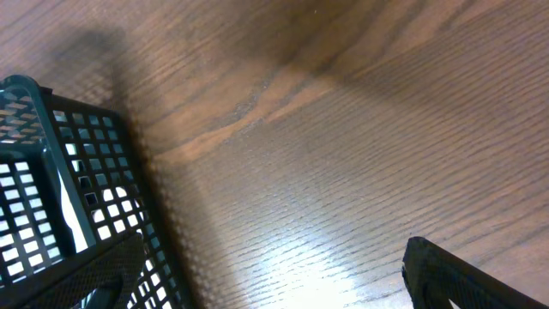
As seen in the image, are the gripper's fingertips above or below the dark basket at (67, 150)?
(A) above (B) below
(B)
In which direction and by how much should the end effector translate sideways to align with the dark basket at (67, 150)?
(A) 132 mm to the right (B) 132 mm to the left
(B)
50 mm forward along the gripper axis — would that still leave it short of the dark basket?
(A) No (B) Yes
(B)
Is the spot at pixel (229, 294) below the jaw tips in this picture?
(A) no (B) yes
(B)
